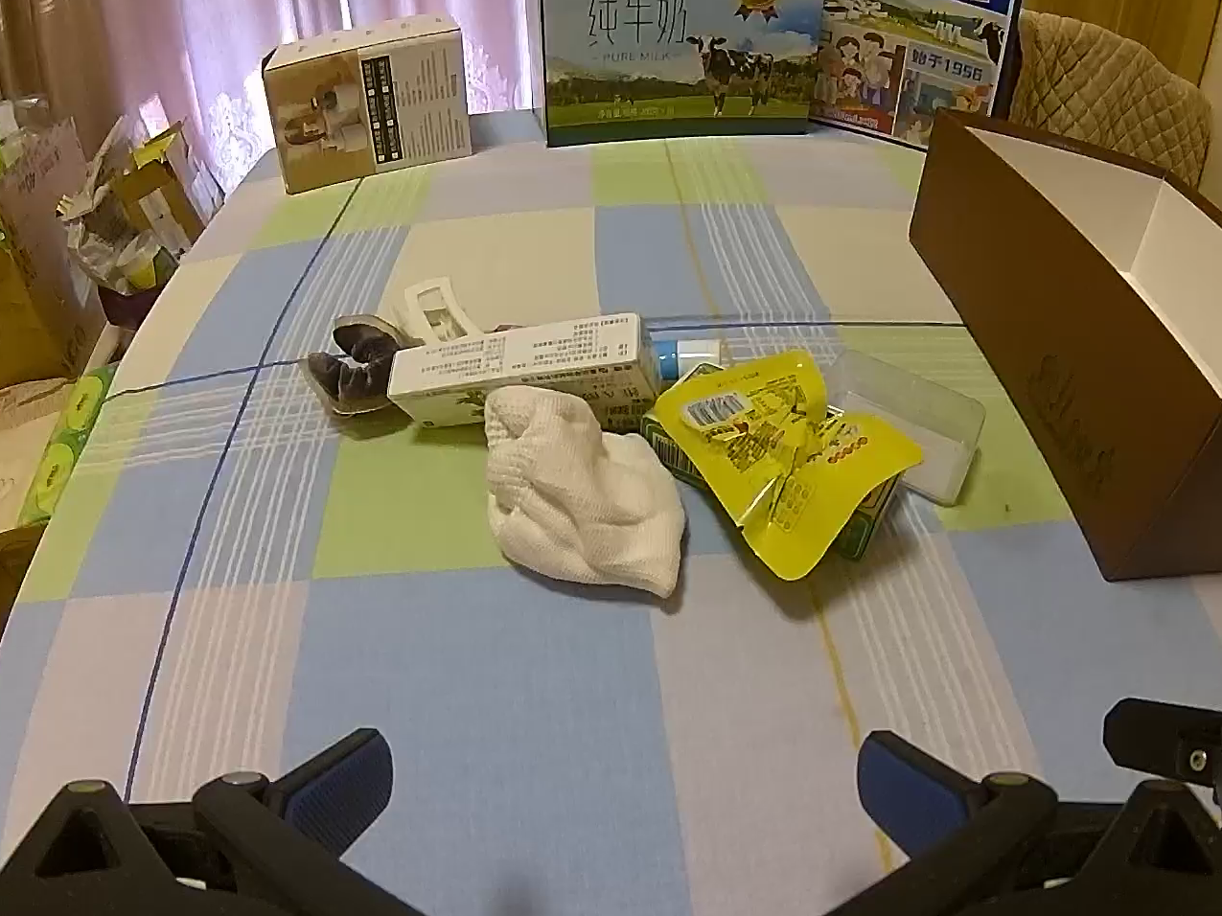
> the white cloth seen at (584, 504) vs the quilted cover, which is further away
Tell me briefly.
Farther: the quilted cover
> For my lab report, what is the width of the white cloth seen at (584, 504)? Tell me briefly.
Something like 8.2 cm.
